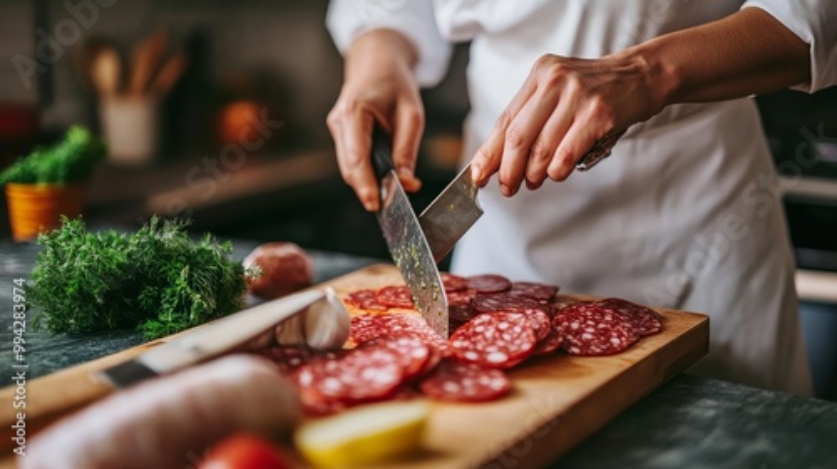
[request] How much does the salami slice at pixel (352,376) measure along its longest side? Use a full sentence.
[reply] The physical length of the salami slice at pixel (352,376) comes to roughly 0.09m.
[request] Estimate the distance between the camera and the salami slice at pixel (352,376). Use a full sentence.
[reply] The distance from the camera to the salami slice at pixel (352,376) is 1.34m.
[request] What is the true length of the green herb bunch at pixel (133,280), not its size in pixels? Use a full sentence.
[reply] The estimated length of the green herb bunch at pixel (133,280) is 0.22m.
